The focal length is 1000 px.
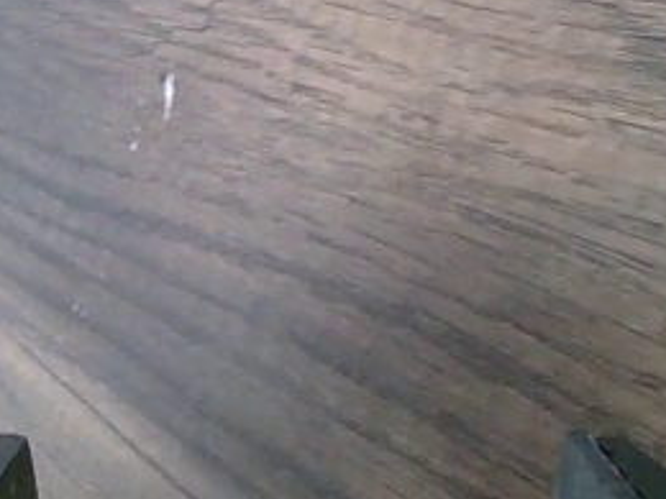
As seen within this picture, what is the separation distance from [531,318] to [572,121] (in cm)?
3.2

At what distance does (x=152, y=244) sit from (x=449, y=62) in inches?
3.74

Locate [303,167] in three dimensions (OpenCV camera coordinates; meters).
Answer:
(-0.006, -0.016, 0.199)

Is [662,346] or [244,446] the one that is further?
[244,446]

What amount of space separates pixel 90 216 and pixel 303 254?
0.08m

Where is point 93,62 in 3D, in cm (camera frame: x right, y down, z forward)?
(-6.3, -4.9, 25.5)

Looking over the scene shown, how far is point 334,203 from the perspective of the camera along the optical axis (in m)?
0.19

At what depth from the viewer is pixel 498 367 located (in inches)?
6.59

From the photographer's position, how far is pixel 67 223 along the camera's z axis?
0.27 meters

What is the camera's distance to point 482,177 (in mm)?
168

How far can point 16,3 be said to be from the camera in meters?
0.29

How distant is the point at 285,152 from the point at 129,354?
0.239 ft

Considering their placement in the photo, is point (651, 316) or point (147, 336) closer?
point (651, 316)

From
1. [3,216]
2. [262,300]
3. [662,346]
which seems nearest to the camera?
[662,346]

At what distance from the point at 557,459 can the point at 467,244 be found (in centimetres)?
3.7

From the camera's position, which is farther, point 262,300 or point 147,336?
point 147,336

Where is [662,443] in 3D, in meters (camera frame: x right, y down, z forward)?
(0.046, 0.027, 0.148)

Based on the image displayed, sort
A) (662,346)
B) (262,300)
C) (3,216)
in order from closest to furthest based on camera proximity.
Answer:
1. (662,346)
2. (262,300)
3. (3,216)

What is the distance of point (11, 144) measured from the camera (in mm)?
288

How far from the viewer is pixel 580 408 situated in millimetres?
157

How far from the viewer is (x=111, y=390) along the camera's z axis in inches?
9.82

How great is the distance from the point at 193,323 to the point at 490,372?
0.264ft

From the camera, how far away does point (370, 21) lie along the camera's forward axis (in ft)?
0.61
